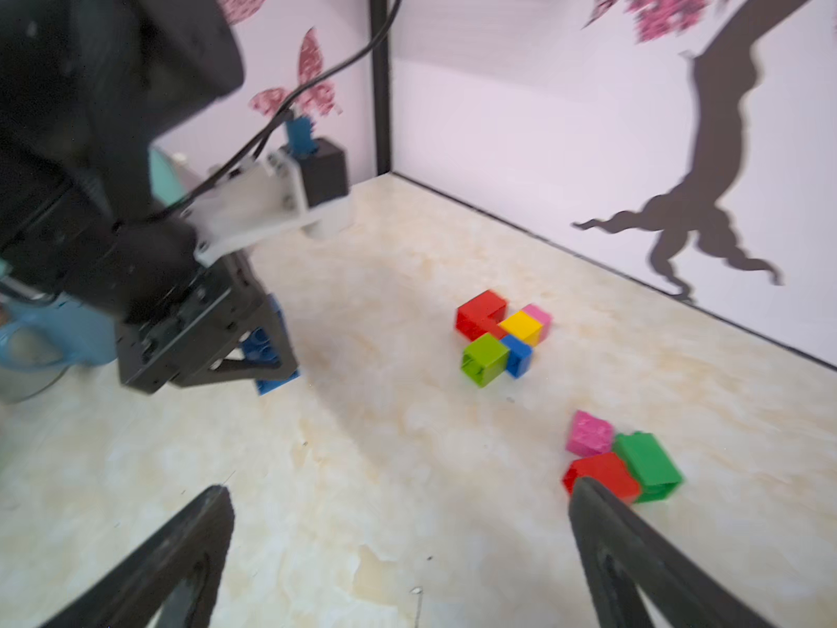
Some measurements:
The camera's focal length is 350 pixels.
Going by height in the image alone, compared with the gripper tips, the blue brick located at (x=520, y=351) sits higher.
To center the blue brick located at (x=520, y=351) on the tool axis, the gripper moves 0.123 m to the right and 0.120 m down.
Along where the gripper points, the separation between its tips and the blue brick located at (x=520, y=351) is 0.247 m.
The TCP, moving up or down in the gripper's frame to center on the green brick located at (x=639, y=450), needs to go 0.145 m down.
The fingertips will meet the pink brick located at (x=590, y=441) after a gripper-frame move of 0.164 m to the right, 0.152 m down and 0.164 m forward.
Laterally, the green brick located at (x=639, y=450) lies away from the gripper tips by 0.196 m to the right.
